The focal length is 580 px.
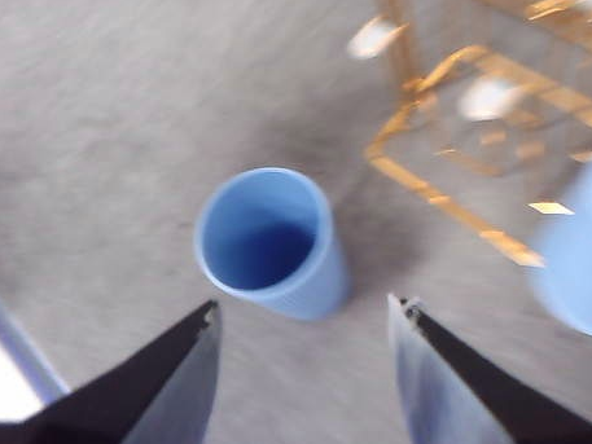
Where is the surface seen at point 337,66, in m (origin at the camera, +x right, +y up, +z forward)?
(0.037, 0.139, 0.515)

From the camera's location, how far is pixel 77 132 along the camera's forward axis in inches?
22.31

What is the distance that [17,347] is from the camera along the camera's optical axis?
1.601 feet

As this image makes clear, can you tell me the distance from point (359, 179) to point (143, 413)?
39.0 cm

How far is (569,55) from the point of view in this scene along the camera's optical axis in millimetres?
454

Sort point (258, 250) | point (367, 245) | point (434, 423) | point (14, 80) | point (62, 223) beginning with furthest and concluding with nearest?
point (14, 80) → point (62, 223) → point (367, 245) → point (258, 250) → point (434, 423)

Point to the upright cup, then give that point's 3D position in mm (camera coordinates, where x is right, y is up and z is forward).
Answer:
[268,242], at (-19, -15, 418)

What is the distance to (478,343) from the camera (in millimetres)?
386

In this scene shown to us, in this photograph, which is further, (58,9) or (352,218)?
(58,9)

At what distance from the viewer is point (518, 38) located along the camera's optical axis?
47.3 centimetres

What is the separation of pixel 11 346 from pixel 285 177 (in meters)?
0.287

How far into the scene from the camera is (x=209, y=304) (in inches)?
5.23

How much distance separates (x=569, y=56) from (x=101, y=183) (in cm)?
41.1

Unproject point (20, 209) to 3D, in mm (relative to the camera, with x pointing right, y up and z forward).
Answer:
(-252, 12, 546)

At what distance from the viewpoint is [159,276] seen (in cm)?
47.6

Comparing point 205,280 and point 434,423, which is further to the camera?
point 205,280

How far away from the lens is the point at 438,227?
16.80 inches

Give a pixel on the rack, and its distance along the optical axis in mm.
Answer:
[501, 99], 292 mm

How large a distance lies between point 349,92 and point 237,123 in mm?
102
